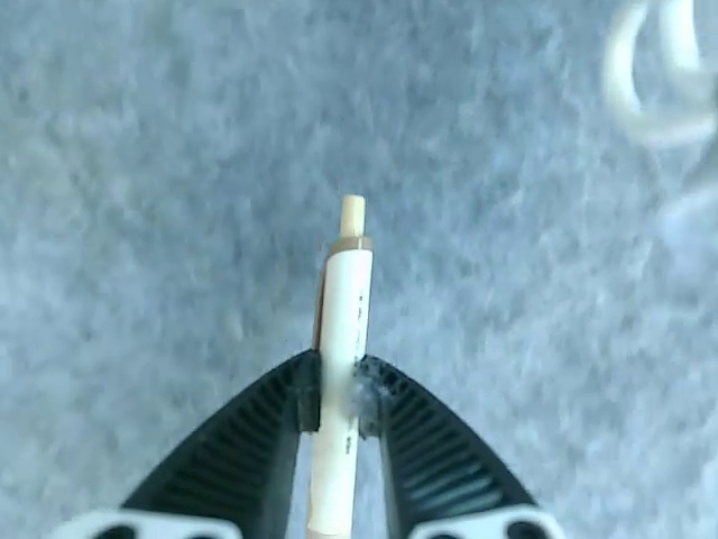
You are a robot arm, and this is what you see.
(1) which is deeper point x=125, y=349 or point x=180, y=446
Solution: My answer is point x=125, y=349.
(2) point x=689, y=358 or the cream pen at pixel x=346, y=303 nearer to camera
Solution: It's the cream pen at pixel x=346, y=303.
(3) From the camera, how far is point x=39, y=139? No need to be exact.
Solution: The depth is 12 cm.
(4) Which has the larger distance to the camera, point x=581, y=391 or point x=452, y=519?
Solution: Point x=581, y=391, by depth.
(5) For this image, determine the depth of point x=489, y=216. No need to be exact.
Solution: I'd estimate 14 cm.
